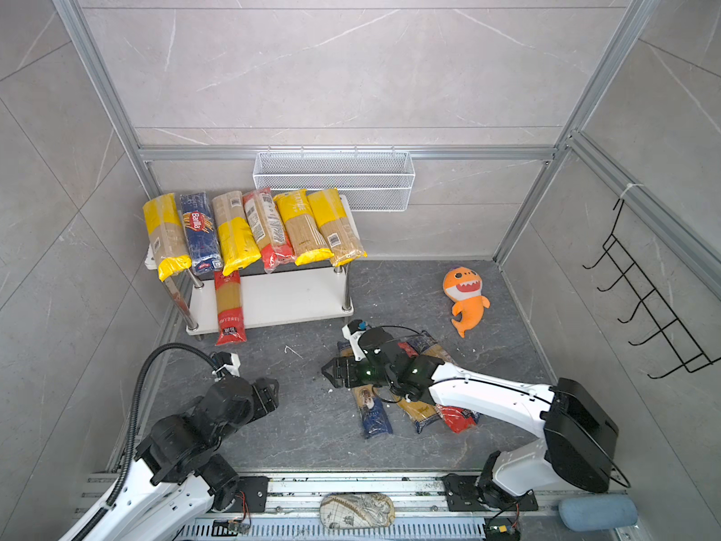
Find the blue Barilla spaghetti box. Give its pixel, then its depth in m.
(204, 249), 0.709 m
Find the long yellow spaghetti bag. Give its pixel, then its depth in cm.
(172, 257), 69.8 cm
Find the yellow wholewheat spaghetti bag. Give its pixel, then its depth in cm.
(303, 231), 76.2 cm
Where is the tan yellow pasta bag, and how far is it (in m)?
(239, 246), 0.729 m
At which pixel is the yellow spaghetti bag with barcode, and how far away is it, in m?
(342, 241), 0.739 m
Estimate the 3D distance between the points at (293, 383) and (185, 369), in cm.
31.8
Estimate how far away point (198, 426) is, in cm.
51.8
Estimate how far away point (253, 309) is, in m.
1.028
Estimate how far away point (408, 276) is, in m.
1.195
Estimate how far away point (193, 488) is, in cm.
62.2
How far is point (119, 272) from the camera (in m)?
0.889
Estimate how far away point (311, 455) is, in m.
0.808
